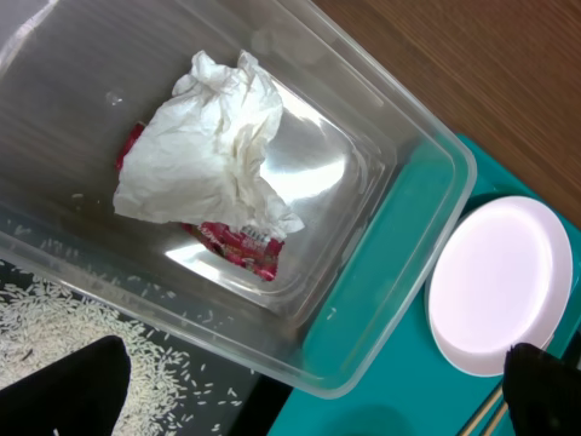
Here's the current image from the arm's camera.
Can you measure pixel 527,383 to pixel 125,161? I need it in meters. Approximately 0.23 m.
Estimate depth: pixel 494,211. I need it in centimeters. 38 cm, roughly.
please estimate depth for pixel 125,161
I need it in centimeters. Around 24 cm.
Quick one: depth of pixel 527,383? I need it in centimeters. Estimated at 8 cm.
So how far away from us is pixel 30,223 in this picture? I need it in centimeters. About 28 cm from the camera.
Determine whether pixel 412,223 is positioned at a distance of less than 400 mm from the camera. Yes.
